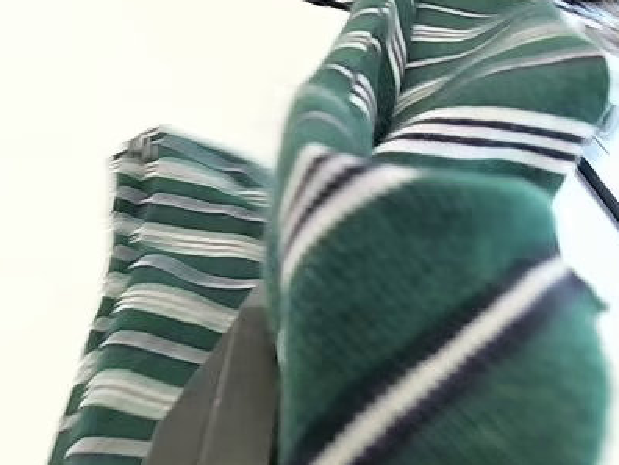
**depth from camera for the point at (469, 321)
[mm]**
54

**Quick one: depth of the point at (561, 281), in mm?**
60

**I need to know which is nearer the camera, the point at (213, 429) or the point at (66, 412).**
point at (213, 429)

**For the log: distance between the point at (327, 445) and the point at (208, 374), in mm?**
20

